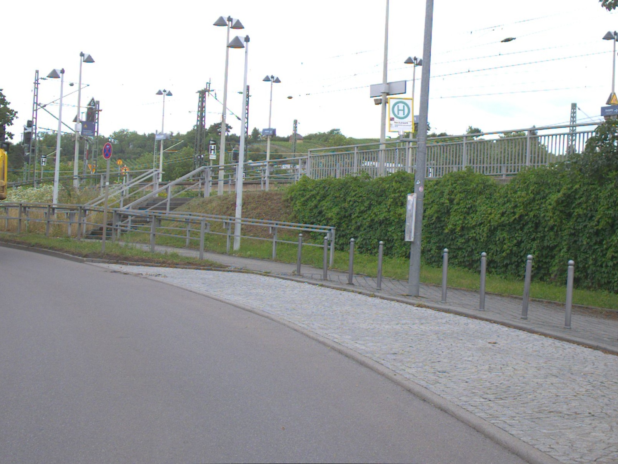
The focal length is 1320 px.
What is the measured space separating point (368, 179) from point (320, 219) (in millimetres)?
1988

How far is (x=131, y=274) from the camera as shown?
91.1ft

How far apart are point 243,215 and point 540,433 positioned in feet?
103

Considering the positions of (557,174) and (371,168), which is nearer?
(557,174)

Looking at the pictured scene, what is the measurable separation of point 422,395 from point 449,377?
1.35 metres

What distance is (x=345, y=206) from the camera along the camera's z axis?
3775 centimetres

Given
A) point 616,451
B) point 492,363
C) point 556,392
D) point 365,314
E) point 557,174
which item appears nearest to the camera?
point 616,451

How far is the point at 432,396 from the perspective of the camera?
10.8m

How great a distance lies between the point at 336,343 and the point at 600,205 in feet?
53.7

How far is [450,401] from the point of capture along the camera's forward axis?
1058 centimetres

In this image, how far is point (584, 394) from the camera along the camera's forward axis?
1114 cm

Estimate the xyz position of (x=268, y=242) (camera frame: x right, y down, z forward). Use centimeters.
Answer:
(-116, 30, 3781)

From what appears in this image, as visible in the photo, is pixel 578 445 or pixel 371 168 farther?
pixel 371 168

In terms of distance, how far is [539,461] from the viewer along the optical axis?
8.01 m

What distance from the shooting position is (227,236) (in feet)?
128

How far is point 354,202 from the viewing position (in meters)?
37.5

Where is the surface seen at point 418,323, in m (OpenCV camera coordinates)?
(1.46, 1.21, 17.60)

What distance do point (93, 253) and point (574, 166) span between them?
11.9 metres

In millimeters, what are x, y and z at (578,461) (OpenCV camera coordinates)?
(1625, 1374, 7996)

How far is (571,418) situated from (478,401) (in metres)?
1.03

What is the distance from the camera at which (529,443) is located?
8666 mm

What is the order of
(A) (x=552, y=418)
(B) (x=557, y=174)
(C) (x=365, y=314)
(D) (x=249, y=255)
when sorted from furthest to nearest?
(D) (x=249, y=255) → (B) (x=557, y=174) → (C) (x=365, y=314) → (A) (x=552, y=418)
